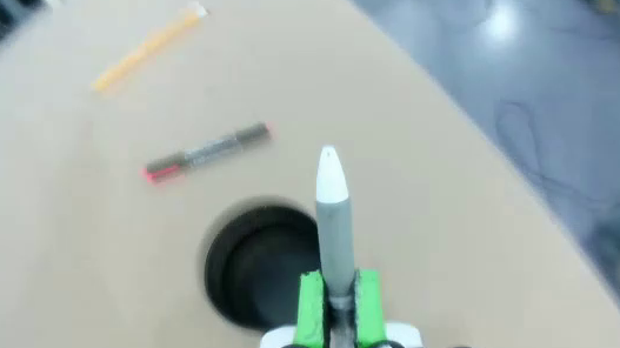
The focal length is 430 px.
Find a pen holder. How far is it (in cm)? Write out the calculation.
Location: (255, 263)
Edges: (233, 323), (288, 205)
Size in pixels = sqrt((288 - 233)^2 + (323 - 205)^2) = 130 px
Real size ≈ 8.1 cm
Depth = focal length * real size / size in pixels = 430 * 8.1 / 130 = 26.8 cm
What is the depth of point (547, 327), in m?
0.313
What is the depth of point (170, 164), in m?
0.390
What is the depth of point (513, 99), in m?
1.429
